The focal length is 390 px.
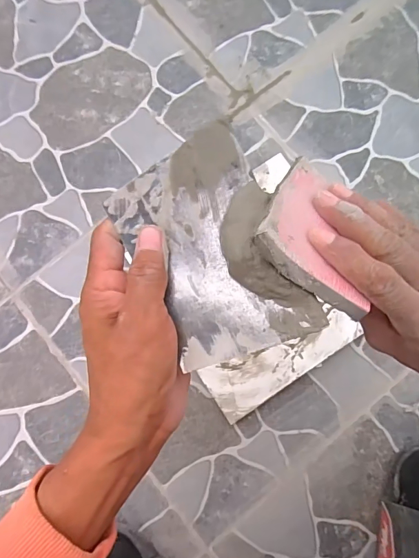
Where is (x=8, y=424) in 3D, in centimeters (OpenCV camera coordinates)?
(-25.0, 18.1, 48.2)

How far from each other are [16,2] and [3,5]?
19 mm

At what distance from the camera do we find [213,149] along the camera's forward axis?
0.242 metres

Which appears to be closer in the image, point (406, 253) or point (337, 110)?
point (406, 253)

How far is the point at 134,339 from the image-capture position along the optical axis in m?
0.210

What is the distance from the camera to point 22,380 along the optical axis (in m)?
0.493

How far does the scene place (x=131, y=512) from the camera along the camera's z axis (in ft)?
1.543

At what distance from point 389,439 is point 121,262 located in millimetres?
411

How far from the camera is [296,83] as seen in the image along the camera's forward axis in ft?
1.729

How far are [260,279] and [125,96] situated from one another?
16.58 inches

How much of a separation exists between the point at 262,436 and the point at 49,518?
1.045 ft

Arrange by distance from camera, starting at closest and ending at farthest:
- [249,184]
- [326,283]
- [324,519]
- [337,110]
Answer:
[326,283] < [249,184] < [324,519] < [337,110]

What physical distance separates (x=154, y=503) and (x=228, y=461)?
0.337 feet

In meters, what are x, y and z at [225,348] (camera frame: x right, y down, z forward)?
(0.009, 0.042, 0.232)

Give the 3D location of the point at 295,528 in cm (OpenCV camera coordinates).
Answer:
(10.5, 30.4, 47.2)

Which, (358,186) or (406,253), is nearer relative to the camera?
(406,253)

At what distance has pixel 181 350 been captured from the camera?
9.24 inches

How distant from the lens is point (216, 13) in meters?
0.543

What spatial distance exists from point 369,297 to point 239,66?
0.436 m

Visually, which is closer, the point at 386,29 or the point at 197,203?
the point at 197,203

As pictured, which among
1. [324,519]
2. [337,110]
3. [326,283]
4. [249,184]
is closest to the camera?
[326,283]

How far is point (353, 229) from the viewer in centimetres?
23.8

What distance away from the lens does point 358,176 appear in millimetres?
513
